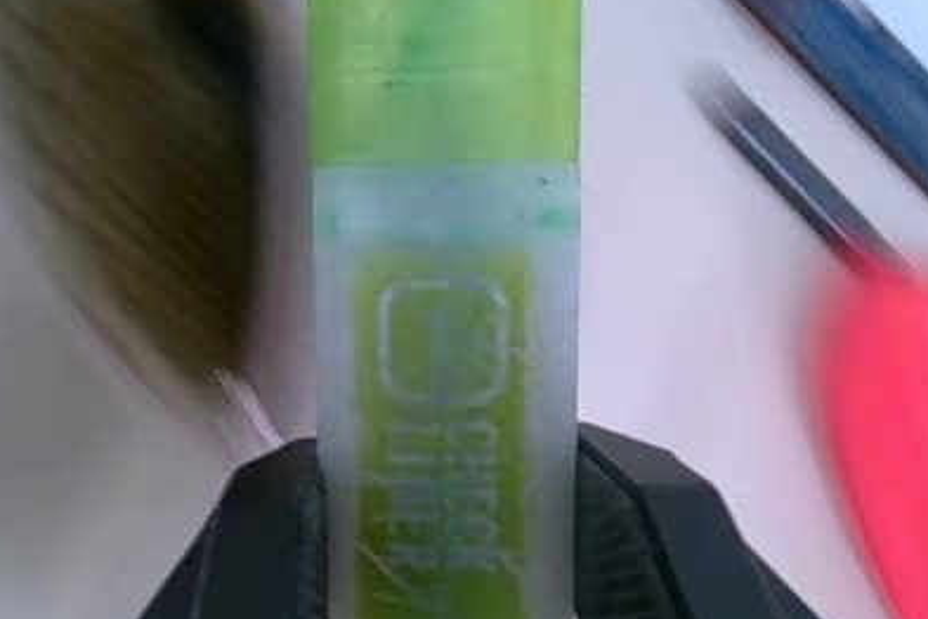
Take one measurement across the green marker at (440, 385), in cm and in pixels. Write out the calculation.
True size ≈ 2.4 cm
Endpoints: (319, 385), (577, 385)
Size in pixels = 577 - 319 = 258 px
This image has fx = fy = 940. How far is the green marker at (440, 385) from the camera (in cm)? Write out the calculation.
Distance from the camera = focal length * true size / size in pixels = 940 * 2.4 / 258 = 8.7 cm
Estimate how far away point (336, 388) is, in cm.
8.8
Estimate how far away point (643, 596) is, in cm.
7.1
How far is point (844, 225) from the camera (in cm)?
47.0
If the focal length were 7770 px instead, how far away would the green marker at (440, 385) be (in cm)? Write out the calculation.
Distance from the camera = focal length * true size / size in pixels = 7770 * 2.4 / 258 = 72.3 cm
